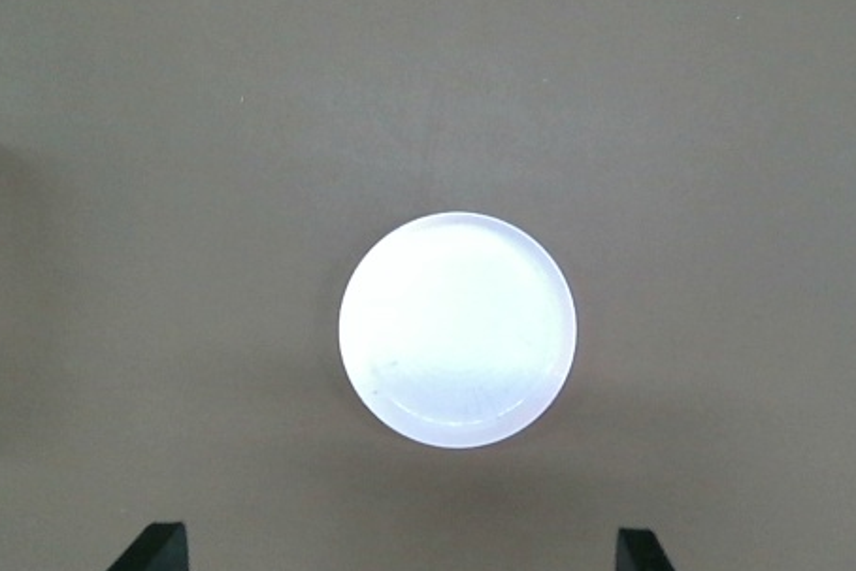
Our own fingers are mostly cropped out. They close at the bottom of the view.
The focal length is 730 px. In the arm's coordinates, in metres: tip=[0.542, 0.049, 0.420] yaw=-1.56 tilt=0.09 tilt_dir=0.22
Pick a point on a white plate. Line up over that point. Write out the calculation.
White plate: pixel (459, 332)
Going straight down, the gripper lands at: (448, 339)
Gap right in the picture ~ 0.009 m
Gap up in the picture ~ 0.005 m
Picture right, in the arm's axes = (cos(yaw), sin(yaw)) = (cos(-1.56), sin(-1.56)) = (0.011, -1.000)
Picture up, in the arm's axes = (-sin(yaw), cos(yaw)) = (1.000, 0.011)
Move = gap right * picture right + gap up * picture up = 0.009 * (0.011, -1.000) + 0.005 * (1.000, 0.011) = (0.005, -0.009) m
New position = tip + move = (0.542, 0.049) + (0.005, -0.009) = (0.547, 0.040) m
Distance to move = sqrt(0.005**2 + (-0.009)**2) = 0.010 m
Lined up already (within 0.02 m)? 0.010 < 0.02, so yes
